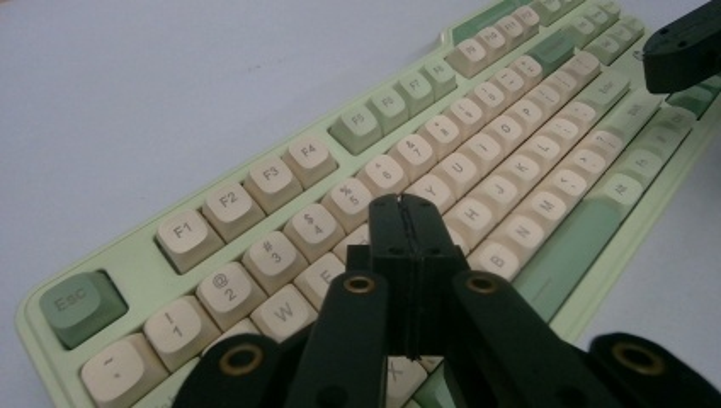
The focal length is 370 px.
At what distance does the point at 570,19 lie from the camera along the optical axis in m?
0.239

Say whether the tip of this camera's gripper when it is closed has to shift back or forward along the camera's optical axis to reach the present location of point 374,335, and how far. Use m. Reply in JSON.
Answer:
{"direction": "back", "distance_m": 0.058}

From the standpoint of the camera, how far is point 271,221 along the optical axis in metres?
0.145

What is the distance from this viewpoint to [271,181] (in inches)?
5.72

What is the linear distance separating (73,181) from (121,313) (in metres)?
0.103

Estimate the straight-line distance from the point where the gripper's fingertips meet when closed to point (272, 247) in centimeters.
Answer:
4.6

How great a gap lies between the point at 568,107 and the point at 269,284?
0.574ft

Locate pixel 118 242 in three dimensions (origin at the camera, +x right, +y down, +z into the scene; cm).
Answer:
(-8.9, 1.4, 13.5)

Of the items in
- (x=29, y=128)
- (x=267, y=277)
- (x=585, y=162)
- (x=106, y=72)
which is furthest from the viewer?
(x=106, y=72)

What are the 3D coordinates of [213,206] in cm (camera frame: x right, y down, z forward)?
(-5.4, 0.1, 13.6)

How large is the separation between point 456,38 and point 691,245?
0.545 feet

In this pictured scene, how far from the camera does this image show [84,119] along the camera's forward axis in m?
0.209

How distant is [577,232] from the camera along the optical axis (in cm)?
15.2

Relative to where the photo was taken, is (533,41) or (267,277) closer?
(267,277)

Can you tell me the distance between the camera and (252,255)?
5.10 inches

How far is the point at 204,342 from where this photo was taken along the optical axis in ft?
0.389

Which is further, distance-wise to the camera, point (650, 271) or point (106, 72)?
point (106, 72)

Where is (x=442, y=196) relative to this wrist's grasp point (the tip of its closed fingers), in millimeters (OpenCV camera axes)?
(25, -11, 41)

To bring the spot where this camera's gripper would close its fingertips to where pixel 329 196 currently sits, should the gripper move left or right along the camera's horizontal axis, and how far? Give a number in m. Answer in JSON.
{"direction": "left", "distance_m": 0.022}

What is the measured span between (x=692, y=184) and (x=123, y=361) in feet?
0.921

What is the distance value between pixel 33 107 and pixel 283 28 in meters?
0.162

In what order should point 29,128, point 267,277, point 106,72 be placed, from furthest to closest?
point 106,72, point 29,128, point 267,277

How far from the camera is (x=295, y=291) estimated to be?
0.128 m

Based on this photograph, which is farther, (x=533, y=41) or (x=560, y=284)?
(x=533, y=41)

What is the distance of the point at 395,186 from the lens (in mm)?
154

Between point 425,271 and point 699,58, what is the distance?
16.0 centimetres

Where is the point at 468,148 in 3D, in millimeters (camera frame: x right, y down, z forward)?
(50, -26, 170)
